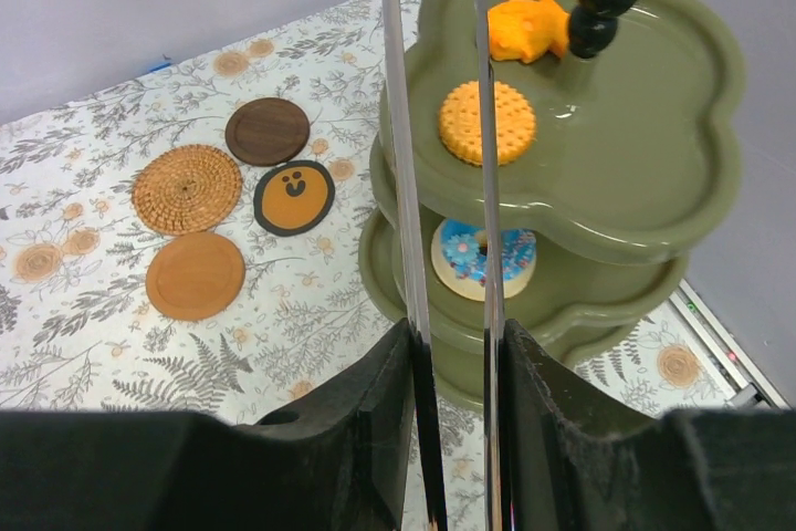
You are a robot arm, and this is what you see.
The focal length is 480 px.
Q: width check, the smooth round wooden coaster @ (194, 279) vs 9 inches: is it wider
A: No.
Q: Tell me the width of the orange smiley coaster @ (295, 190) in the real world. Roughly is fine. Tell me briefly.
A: Something like 3 inches.
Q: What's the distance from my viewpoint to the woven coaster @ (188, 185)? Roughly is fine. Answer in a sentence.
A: That's 19 inches.
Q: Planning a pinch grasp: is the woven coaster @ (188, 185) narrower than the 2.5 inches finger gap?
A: No.
